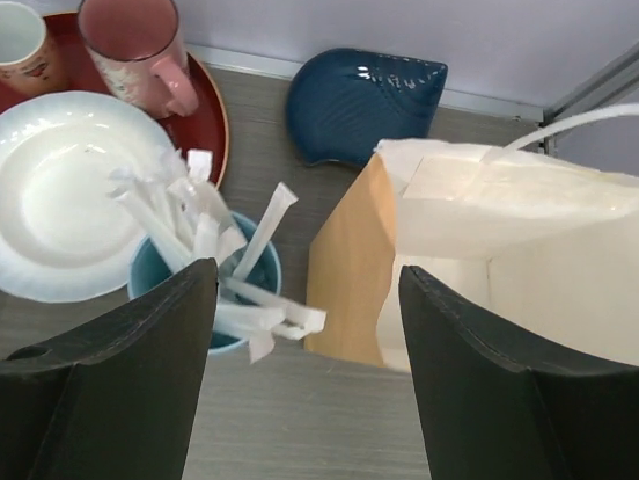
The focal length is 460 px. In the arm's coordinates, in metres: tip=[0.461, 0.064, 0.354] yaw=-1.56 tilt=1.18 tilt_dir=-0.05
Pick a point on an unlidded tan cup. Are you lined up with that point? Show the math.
Unlidded tan cup: pixel (7, 36)
Going straight down, the gripper lands at: (279, 310)
Gap right in the image ~ -0.257 m
Gap up in the image ~ 0.262 m
Image right, in the arm's axes = (cos(yaw), sin(yaw)) = (cos(-1.56), sin(-1.56)) = (0.011, -1.000)
Image up, in the arm's axes = (-sin(yaw), cos(yaw)) = (1.000, 0.011)
Move = gap right * image right + gap up * image up = -0.257 * (0.011, -1.000) + 0.262 * (1.000, 0.011) = (0.259, 0.260) m
Target = tip + move = (0.461, 0.064) + (0.259, 0.260) = (0.720, 0.324) m
Length of the move = sqrt(0.259**2 + 0.260**2) = 0.367 m
Lined up (within 0.02 m)? 0.367 >= 0.02, so no
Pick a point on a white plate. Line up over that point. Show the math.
White plate: pixel (38, 227)
Going straight down, the gripper lands at: (279, 310)
Gap right in the image ~ -0.225 m
Gap up in the image ~ 0.093 m
Image right, in the arm's axes = (cos(yaw), sin(yaw)) = (cos(-1.56), sin(-1.56)) = (0.011, -1.000)
Image up, in the arm's axes = (-sin(yaw), cos(yaw)) = (1.000, 0.011)
Move = gap right * image right + gap up * image up = -0.225 * (0.011, -1.000) + 0.093 * (1.000, 0.011) = (0.091, 0.226) m
Target = tip + move = (0.461, 0.064) + (0.091, 0.226) = (0.552, 0.290) m
Length of the move = sqrt(0.091**2 + 0.226**2) = 0.244 m
Already lined up (within 0.02 m)? 0.244 >= 0.02, so no
